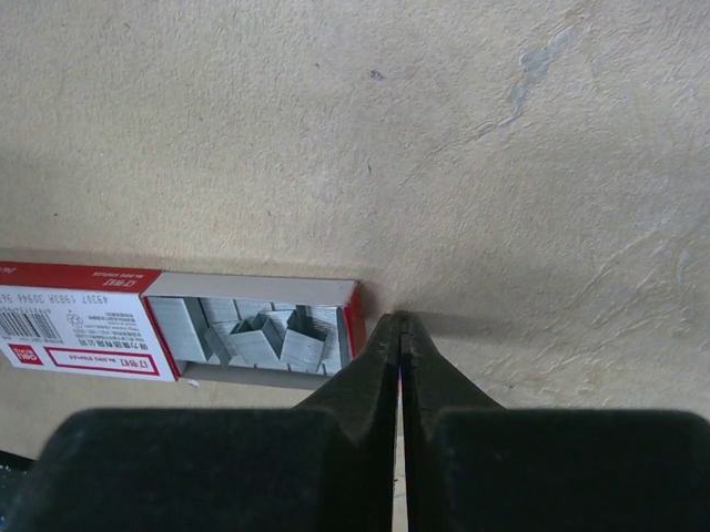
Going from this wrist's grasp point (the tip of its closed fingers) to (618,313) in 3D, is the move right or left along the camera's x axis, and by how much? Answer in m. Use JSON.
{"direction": "right", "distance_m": 0.060}

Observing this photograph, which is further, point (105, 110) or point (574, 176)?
point (105, 110)

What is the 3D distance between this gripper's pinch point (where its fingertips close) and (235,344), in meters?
0.053

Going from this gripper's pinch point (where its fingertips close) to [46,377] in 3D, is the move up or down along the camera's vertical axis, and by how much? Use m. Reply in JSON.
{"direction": "down", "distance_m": 0.031}

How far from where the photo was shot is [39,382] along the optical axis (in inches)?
8.79

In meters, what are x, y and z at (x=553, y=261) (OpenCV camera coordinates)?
(0.054, -0.001, 0.126)

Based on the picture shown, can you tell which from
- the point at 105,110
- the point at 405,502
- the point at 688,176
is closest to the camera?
the point at 405,502

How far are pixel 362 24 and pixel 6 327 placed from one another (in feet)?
0.522

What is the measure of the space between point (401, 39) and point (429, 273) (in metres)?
0.062

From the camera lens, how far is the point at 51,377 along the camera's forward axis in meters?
0.219

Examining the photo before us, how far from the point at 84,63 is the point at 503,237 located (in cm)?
11.9

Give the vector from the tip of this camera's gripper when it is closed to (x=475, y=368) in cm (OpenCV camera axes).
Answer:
(2.5, 1.6, 0.5)

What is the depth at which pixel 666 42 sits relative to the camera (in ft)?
0.307

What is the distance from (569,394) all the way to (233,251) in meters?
0.116

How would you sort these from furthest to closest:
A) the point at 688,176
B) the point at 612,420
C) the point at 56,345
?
the point at 56,345, the point at 688,176, the point at 612,420

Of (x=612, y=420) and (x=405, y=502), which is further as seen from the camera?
(x=405, y=502)

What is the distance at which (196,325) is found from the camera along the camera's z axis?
0.516ft

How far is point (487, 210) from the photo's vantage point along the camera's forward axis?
0.407ft

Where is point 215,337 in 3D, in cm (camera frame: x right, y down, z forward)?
(-4.4, 2.3, 16.1)

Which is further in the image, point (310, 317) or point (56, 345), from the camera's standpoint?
point (56, 345)

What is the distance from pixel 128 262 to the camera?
169mm

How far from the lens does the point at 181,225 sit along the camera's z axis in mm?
154

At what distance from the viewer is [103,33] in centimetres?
12.8

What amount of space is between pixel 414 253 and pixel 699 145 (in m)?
0.074

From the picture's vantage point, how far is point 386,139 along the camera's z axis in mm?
121

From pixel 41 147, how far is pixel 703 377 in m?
0.209

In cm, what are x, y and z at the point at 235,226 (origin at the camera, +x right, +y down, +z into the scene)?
(-3.5, -1.2, 14.9)
